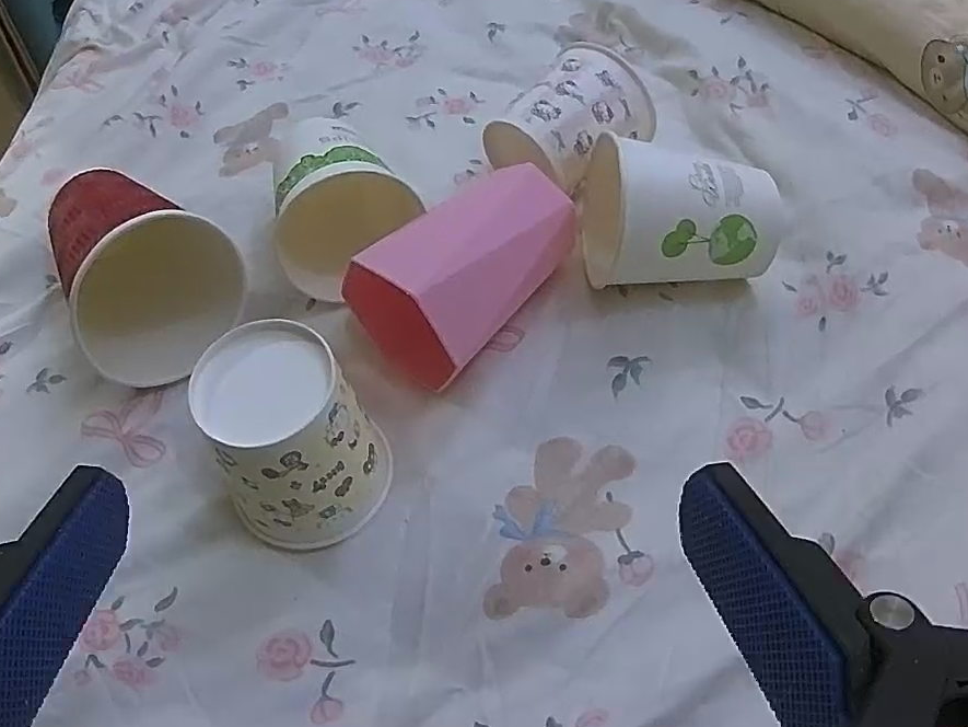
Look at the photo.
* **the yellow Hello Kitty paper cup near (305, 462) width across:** 2.1 inches
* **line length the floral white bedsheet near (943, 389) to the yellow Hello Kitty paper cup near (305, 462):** 10.7 inches
